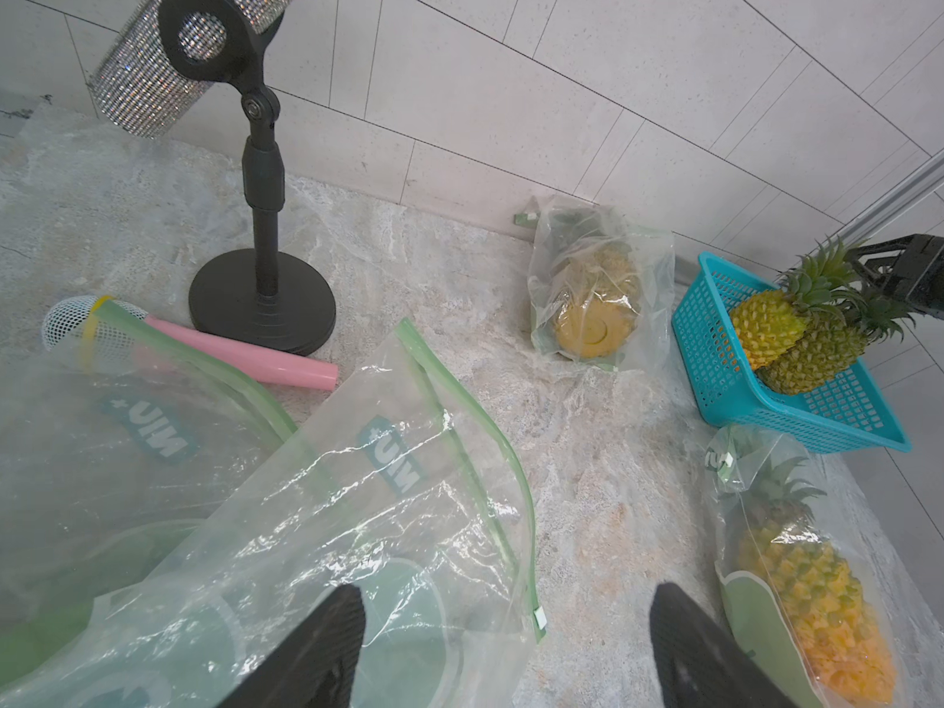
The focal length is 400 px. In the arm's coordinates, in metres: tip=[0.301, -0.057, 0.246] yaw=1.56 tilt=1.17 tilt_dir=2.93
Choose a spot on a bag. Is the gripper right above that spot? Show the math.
Bag: at (603, 264)
Spot straight below the gripper: (360, 658)
Offset right in the picture: about 0.161 m
Offset up in the picture: about 0.325 m
Picture right, in the arm's axes = (cos(yaw), sin(yaw)) = (cos(1.56), sin(1.56)) = (0.011, 1.000)
Picture up, in the arm's axes = (-sin(yaw), cos(yaw)) = (-1.000, 0.011)
Move = offset right * picture right + offset up * picture up = 0.161 * (0.011, 1.000) + 0.325 * (-1.000, 0.011) = (-0.323, 0.165) m
Target = tip + move = (0.301, -0.057) + (-0.323, 0.165) = (-0.022, 0.108) m
Distance to move = sqrt((-0.323)^2 + 0.165^2) = 0.363 m
Lined up (within 0.02 m)? 0.363 >= 0.02, so no
